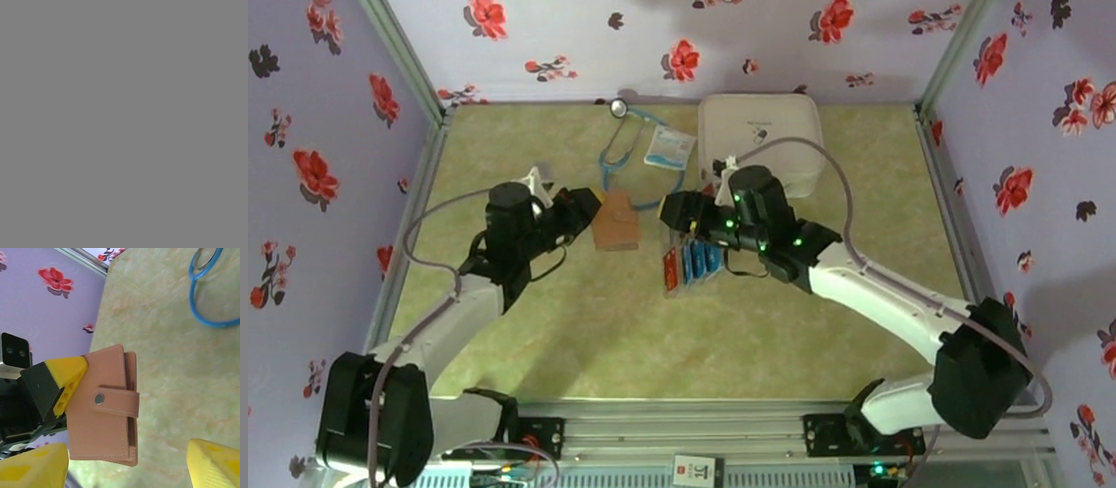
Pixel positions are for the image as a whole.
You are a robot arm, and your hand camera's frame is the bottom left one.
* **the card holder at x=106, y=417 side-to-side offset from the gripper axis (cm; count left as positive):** 1.7
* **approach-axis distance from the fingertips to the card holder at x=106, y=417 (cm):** 7.8
